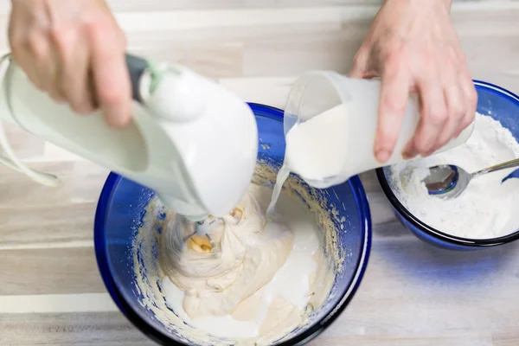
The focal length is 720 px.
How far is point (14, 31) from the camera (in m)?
0.50
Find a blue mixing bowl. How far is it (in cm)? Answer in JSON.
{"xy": [131, 216], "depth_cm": 66.7}
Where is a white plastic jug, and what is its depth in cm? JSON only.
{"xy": [351, 126], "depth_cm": 54.8}
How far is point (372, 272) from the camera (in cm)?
68.9
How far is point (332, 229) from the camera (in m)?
0.67
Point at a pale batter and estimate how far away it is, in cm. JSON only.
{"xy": [246, 269], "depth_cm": 68.3}
